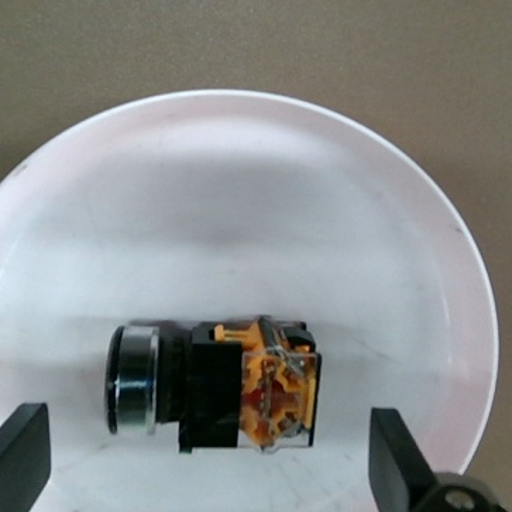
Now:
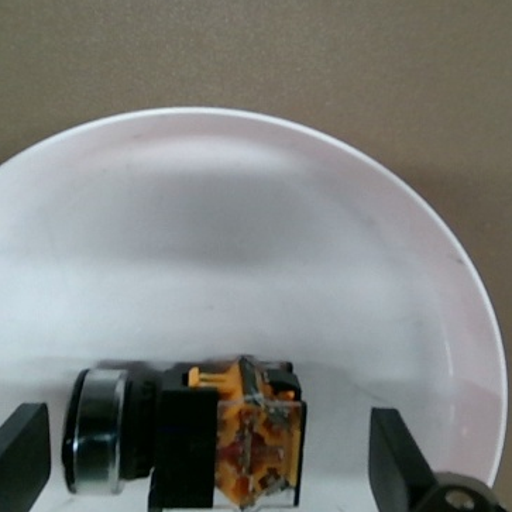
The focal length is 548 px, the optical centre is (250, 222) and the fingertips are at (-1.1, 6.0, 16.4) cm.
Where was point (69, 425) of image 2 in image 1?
[111, 374]
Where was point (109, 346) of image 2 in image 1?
[140, 306]
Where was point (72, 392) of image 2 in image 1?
[112, 345]
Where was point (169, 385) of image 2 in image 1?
[198, 339]
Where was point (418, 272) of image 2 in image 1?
[420, 241]
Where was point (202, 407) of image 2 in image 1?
[228, 358]
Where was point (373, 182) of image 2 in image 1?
[382, 159]
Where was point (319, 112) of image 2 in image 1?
[333, 95]
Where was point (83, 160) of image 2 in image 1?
[121, 137]
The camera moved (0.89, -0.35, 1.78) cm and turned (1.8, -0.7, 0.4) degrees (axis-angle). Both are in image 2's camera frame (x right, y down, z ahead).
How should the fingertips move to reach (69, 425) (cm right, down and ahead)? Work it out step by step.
Match in image 1: (111, 374)
Lens distortion: small
Without the rotation = (111, 374) rotated by (-1.8, 0.7, -0.4) degrees = (118, 393)
Disparity in x = 118 - 69 = 49 px
Pixels from centre = 118 - 250 = -132 px
Depth = (focal length * move right - pixels from centre * move ahead) / disparity = (548 * 0.89 - (-132) * 1.78) / 49 = (487.72 - (-234.96)) / 49 = 722.68 / 49 = 14.7 cm
Right of the camera = (x - centre x) * depth / focal length = (69 - 250) * 14.7 / 548 = -4.9 cm
Down from the camera = (y - centre y) * depth / focal length = (425 - 222) * 14.7 / 548 = 5.4 cm
Offset = (right, down, depth) - fingertips = (-4.9, 5.4, 14.7) - (-1.1, 6.0, 16.4) = (-3.8, -0.6, -1.7) cm
Between the fingers? maybe
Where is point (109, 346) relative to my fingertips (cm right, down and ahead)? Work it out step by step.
Match in image 1: (140, 306)
Lens distortion: small
Without the rotation = (140, 306) rotated by (-1.8, 0.7, -0.4) degrees = (147, 324)
Disparity in x = 147 - 109 = 38 px
Pixels from centre = 147 - 250 = -103 px
Depth = (focal length * move right - pixels from centre * move ahead) / disparity = (548 * 0.89 - (-103) * 1.78) / 38 = (487.72 - (-183.34)) / 38 = 671.06 / 38 = 17.7 cm
Right of the camera = (x - centre x) * depth / focal length = (109 - 250) * 17.7 / 548 = -4.6 cm
Down from the camera = (y - centre y) * depth / focal length = (346 - 222) * 17.7 / 548 = 4.0 cm
Offset = (right, down, depth) - fingertips = (-4.6, 4.0, 17.7) - (-1.1, 6.0, 16.4) = (-3.5, -2.0, 1.3) cm
Between the fingers? no
